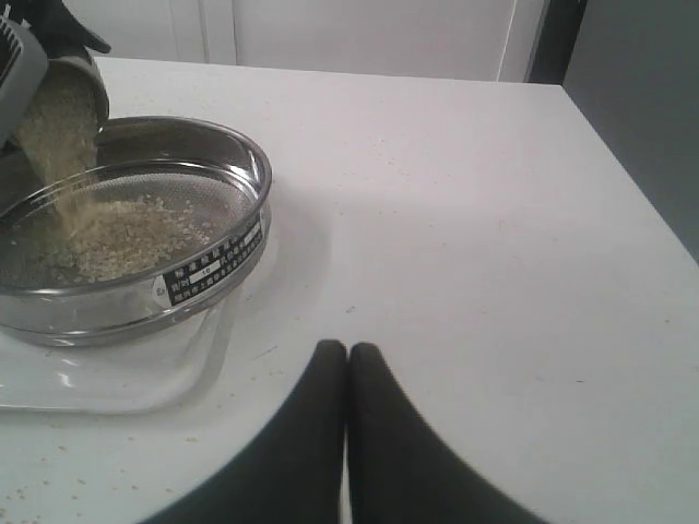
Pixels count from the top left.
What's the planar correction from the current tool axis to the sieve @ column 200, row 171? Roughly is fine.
12 cm to the left / 3 cm down.
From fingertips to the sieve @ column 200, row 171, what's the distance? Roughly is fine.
36 cm.
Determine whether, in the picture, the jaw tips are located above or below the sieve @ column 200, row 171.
Below.
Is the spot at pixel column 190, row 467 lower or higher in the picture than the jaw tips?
Lower.
